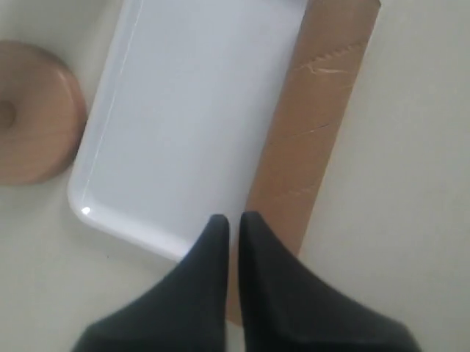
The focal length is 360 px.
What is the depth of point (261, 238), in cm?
9.7
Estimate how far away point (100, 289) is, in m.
0.337
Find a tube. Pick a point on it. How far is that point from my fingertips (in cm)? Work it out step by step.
Where the fingertips would meet: pixel (238, 255), depth ≈ 12.0 cm
Tube: pixel (315, 132), depth ≈ 23.6 cm
Forward = object depth - fingertip depth = 23.6 - 12.0 = 11.6 cm
Right of the fingertips ≈ 5.2 cm
Down from the fingertips ≈ -5.0 cm
Total distance = sqrt(forward^2 + right^2 + down^2) = sqrt(11.6^2 + 5.2^2 + (-5.0)^2) = 13.7 cm
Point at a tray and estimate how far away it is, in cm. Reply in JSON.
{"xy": [183, 111], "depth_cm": 30.5}
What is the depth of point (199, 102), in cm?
30.2
